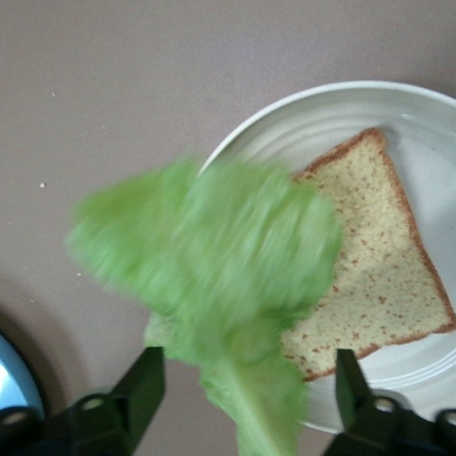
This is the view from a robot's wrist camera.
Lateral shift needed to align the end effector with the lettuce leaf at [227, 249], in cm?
1.2 cm to the left
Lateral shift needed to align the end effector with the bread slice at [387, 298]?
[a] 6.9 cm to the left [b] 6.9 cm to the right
[b]
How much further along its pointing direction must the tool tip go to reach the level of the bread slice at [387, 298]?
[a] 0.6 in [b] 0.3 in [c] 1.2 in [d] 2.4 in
[c]
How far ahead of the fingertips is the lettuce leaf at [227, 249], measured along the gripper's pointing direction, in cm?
0.9 cm
